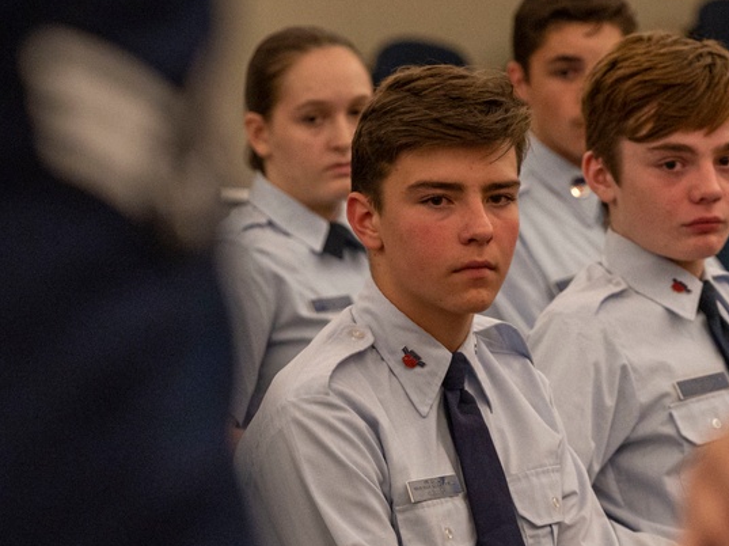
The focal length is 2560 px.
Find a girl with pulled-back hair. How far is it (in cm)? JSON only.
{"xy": [292, 204], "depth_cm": 377.9}
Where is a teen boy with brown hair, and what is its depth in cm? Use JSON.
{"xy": [555, 135], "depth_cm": 409.0}
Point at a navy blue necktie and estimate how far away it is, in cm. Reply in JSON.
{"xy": [488, 492], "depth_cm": 280.6}
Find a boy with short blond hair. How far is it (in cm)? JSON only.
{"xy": [403, 399], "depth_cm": 281.8}
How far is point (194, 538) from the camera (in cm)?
155.4
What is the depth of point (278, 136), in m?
3.85
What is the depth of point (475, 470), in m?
2.81
